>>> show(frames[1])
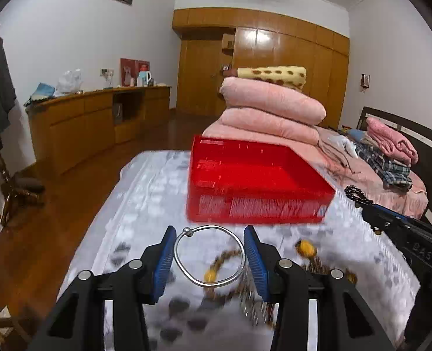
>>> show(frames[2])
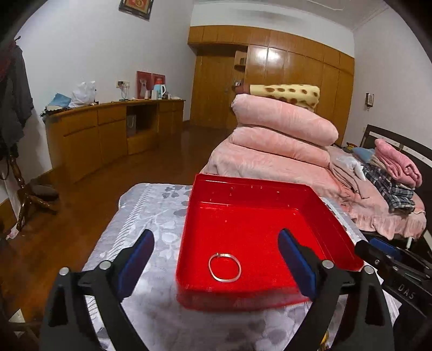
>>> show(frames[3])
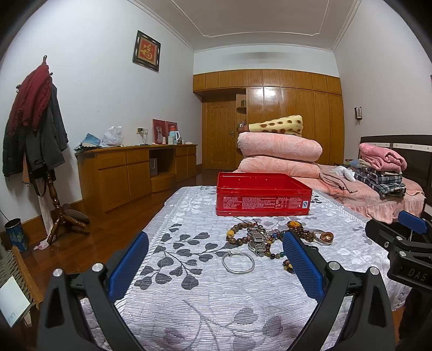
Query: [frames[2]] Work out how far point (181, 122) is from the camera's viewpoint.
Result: approx. 265.6 cm
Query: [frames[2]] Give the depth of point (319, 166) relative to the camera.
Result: approx. 85.7 cm
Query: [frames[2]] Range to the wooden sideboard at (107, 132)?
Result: approx. 126.5 cm
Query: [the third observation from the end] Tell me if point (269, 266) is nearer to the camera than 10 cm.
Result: yes
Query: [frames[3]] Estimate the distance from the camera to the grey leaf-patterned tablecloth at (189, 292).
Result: approx. 16.3 cm
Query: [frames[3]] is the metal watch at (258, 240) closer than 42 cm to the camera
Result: yes
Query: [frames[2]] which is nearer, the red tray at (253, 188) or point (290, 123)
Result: the red tray at (253, 188)
